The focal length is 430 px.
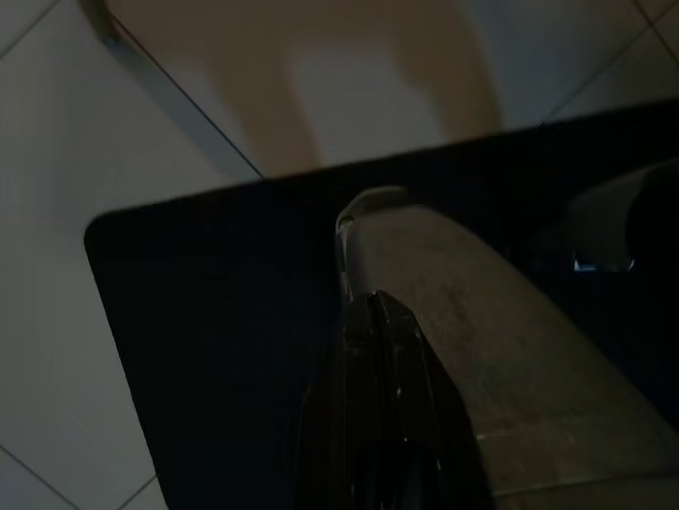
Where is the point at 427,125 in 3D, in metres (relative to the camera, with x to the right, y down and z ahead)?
(0.124, -0.195, 0.628)

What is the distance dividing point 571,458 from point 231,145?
2.008ft

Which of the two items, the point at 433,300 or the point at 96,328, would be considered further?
the point at 96,328

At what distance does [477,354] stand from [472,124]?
0.596 metres

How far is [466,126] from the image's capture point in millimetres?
638

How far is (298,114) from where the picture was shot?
61.3 cm

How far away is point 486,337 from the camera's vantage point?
11.4 centimetres

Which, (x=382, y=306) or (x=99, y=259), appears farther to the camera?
(x=99, y=259)

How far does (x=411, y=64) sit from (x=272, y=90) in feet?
0.669

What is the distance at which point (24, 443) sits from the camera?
0.642 meters

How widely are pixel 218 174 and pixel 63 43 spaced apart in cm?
26.2

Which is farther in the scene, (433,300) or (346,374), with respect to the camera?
(433,300)

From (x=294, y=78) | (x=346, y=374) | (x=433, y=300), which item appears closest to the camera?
(x=346, y=374)

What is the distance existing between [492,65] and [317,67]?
258mm

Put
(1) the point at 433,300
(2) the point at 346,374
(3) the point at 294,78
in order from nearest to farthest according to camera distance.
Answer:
(2) the point at 346,374 → (1) the point at 433,300 → (3) the point at 294,78

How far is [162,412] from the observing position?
26.41 inches

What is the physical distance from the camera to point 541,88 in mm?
639

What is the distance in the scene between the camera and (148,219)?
0.625 m

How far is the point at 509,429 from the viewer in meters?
0.092

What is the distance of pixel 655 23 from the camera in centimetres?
65.8

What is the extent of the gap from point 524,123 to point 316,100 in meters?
0.313

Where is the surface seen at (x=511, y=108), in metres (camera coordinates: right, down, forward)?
(0.252, -0.224, 0.638)

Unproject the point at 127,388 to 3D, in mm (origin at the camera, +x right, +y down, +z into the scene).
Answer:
(-329, 197, 653)
